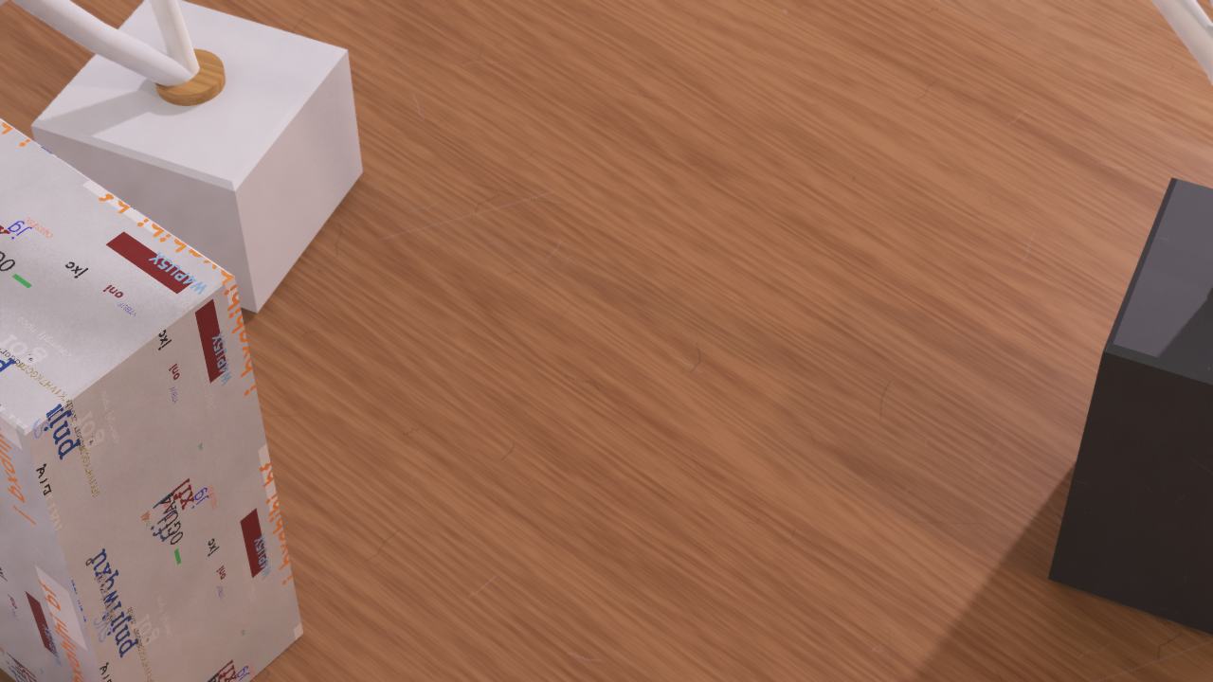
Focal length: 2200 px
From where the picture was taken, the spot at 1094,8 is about 201.8 cm away.
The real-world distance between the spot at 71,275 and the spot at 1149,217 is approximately 41.5 cm.
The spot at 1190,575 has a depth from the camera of 66.9 cm.
